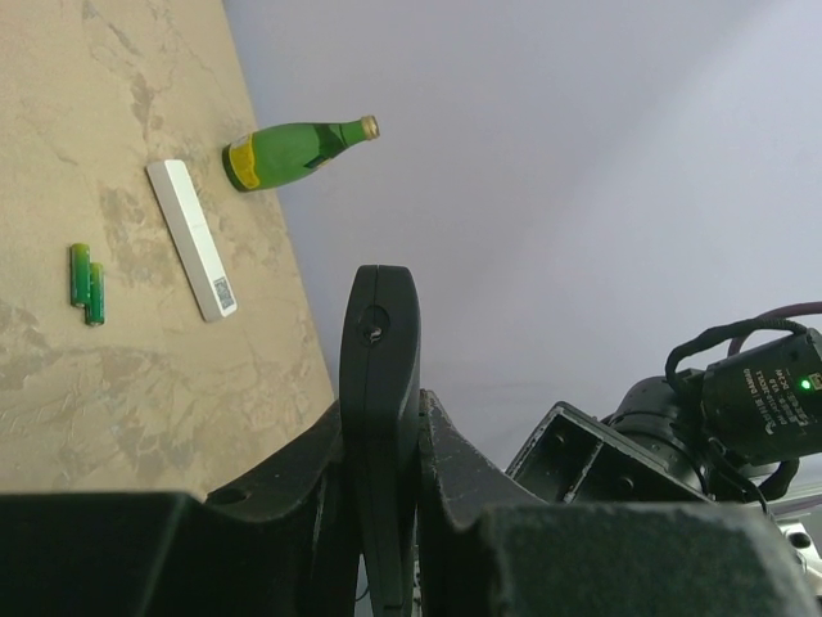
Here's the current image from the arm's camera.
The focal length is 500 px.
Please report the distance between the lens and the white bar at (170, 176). Roughly 44 cm
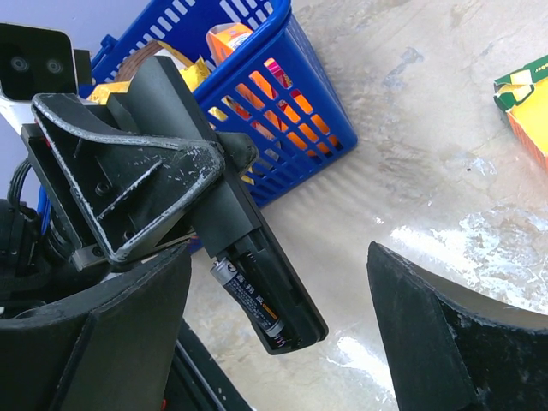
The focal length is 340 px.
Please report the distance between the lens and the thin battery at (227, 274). Roughly 15 cm
